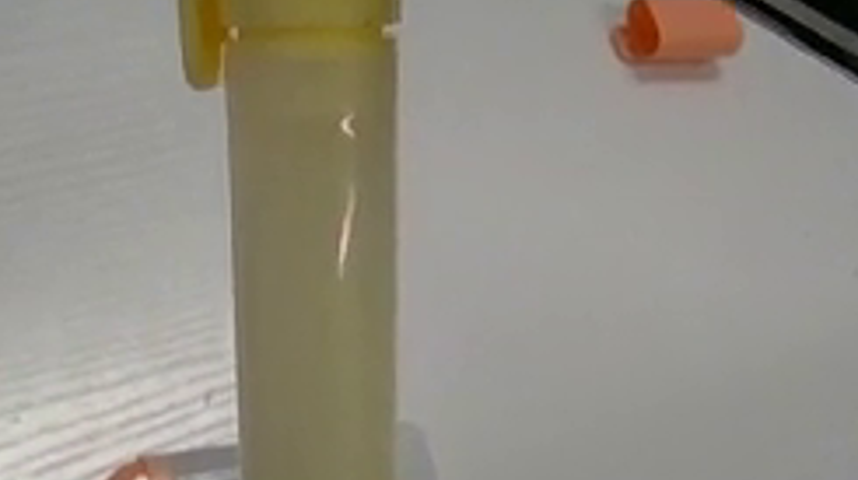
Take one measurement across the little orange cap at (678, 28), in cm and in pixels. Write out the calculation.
True size ≈ 4.4 cm
Edges: (614, 28), (740, 28)
Size in pixels = 740 - 614 = 126 px
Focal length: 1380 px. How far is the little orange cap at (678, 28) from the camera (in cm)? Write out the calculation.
Depth = focal length × true size / size in pixels = 1380 × 4.4 / 126 = 48.2 cm
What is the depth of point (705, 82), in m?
0.483
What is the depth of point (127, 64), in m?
0.391
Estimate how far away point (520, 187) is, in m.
0.431
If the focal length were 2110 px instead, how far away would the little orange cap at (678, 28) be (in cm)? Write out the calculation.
Depth = focal length × true size / size in pixels = 2110 × 4.4 / 126 = 73.7 cm
